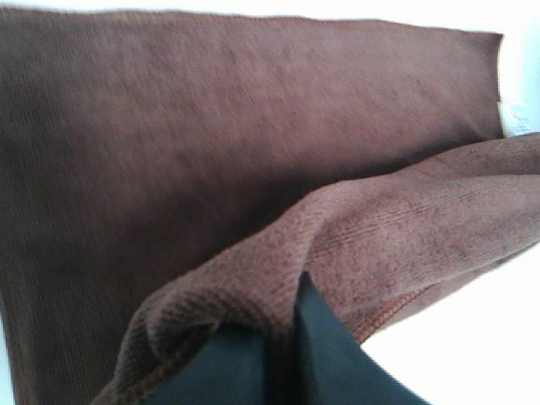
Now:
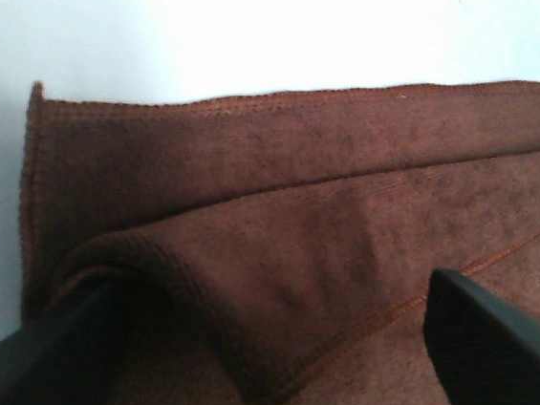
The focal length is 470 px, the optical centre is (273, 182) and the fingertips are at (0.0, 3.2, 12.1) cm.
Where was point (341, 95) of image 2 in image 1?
[224, 19]
